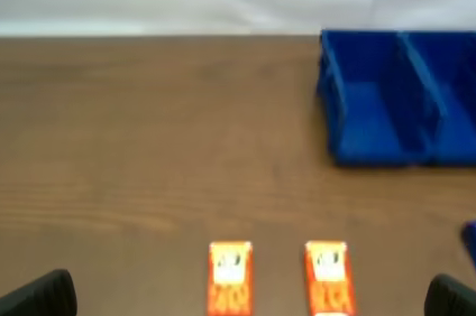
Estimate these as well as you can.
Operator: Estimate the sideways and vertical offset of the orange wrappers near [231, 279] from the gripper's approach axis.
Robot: left by 2.0 centimetres, then down by 15.5 centimetres
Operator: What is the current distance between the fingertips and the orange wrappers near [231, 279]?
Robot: 22.5 centimetres
